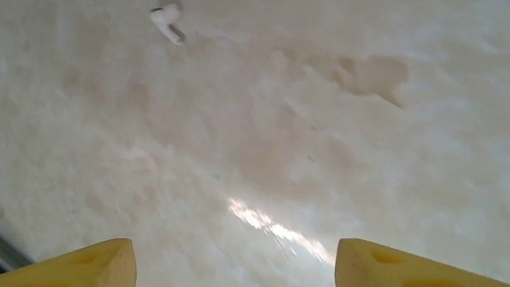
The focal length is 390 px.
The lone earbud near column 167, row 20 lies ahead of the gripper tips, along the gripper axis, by 21.7 centimetres.
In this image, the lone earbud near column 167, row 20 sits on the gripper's left.
